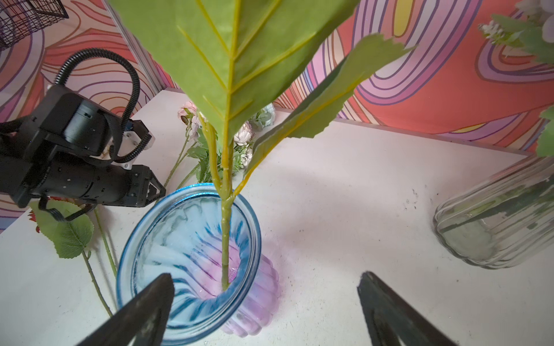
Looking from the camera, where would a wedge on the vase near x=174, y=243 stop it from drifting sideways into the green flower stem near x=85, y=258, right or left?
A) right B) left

B)

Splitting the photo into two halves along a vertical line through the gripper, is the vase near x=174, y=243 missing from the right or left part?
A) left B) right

B)

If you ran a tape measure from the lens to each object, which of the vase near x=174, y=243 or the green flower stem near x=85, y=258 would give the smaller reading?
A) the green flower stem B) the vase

B)

